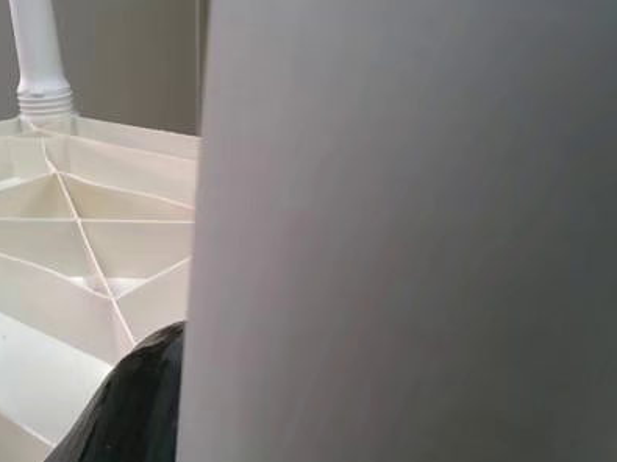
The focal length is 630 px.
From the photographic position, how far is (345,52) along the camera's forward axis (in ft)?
0.19

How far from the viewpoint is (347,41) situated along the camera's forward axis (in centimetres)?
5.8

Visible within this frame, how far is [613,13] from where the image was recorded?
5.3cm

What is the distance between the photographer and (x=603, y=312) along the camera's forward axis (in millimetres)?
58

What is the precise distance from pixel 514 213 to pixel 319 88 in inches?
0.83

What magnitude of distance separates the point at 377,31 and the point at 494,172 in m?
0.02

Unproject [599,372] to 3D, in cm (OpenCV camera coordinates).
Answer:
(2.7, 1.3, 6.0)

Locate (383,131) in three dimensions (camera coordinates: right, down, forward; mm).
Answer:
(7, -9, 58)

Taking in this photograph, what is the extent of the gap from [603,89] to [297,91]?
0.086 feet

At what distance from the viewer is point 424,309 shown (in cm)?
6.0

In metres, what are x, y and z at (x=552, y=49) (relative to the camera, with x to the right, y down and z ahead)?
(0.020, -0.015, 0.054)

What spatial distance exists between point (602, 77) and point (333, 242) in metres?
0.03

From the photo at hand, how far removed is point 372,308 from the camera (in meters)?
0.06

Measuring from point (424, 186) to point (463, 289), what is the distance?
0.034 feet

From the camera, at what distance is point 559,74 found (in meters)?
0.05

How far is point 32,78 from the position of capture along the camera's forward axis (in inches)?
20.50

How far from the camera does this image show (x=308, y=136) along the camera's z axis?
6.0 cm
